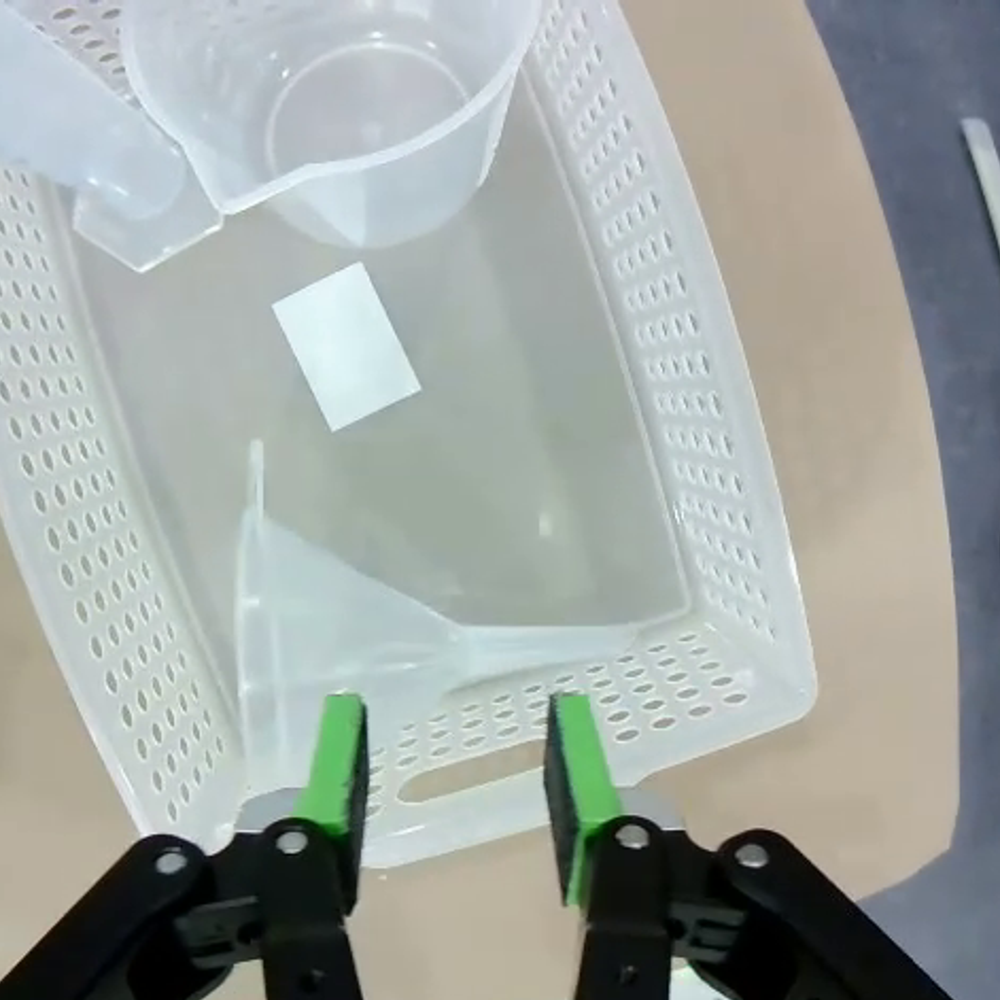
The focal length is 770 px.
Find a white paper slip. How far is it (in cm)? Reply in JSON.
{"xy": [347, 347], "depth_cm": 26.6}
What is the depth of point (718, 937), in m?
0.090
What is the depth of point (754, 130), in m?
0.250
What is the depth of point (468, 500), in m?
0.276
